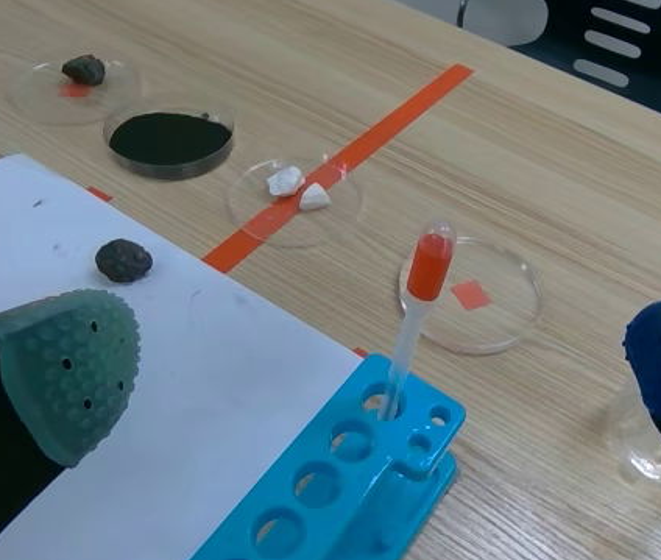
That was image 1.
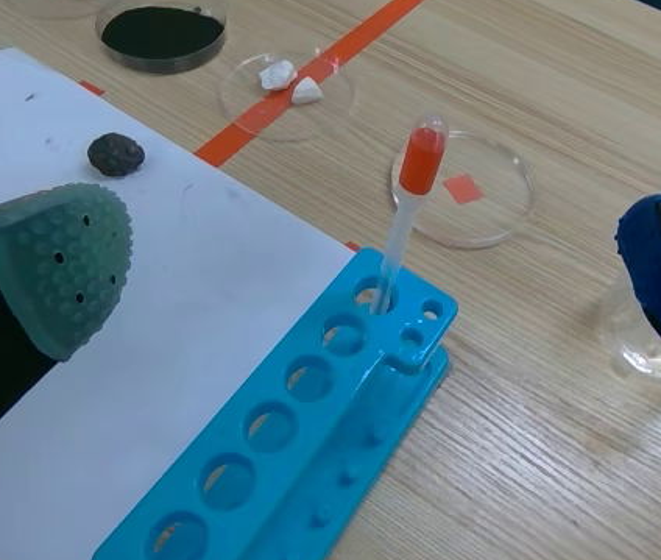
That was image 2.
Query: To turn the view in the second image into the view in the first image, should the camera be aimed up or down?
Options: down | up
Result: up
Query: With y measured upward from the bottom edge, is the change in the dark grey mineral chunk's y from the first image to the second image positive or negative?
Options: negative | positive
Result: positive
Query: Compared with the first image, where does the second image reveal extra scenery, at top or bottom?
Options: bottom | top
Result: bottom
